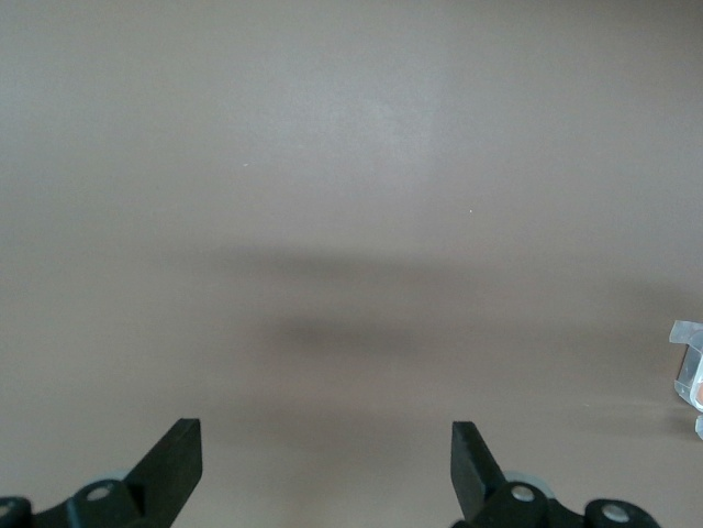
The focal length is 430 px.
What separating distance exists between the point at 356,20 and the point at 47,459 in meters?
0.700

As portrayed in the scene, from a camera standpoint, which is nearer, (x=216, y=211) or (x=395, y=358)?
(x=216, y=211)

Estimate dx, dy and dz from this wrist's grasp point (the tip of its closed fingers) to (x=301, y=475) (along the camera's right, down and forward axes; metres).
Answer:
(-0.065, 0.228, 0.430)

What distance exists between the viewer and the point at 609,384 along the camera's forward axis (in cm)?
56.5

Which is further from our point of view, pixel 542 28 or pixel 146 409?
pixel 146 409

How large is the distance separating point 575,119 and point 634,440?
1.445 feet

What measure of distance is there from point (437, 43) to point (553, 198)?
226 millimetres

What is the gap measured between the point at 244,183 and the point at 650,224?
0.498 metres

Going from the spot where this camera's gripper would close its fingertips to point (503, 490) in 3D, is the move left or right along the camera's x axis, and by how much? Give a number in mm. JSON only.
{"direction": "right", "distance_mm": 48}

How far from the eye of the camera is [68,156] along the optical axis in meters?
0.500

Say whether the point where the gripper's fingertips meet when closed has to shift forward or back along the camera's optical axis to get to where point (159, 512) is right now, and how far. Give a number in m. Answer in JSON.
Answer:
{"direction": "back", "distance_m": 0.044}

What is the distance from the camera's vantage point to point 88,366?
1.832ft

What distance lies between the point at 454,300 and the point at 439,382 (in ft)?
0.370

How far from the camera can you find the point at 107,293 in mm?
537

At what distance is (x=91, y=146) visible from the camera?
1.633ft

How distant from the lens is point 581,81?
48.3 centimetres

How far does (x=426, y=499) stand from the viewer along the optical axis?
603mm

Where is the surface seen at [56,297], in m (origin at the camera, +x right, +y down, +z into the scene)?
(-0.380, 0.037, 0.537)

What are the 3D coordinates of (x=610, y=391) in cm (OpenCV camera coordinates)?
(34.3, 16.4, 56.7)

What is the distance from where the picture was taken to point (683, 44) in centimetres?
47.5

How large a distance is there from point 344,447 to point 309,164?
379 mm

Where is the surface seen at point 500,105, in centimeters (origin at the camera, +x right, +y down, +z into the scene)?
(16.8, -18.9, 48.8)

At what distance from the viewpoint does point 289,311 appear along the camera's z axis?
0.542 meters

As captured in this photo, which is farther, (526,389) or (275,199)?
(526,389)

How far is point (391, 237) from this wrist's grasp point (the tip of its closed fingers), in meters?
0.375
